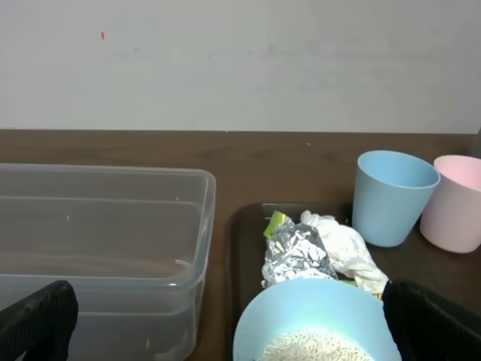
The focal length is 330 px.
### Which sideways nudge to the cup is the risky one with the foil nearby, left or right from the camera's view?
left

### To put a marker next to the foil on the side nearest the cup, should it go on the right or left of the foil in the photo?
right

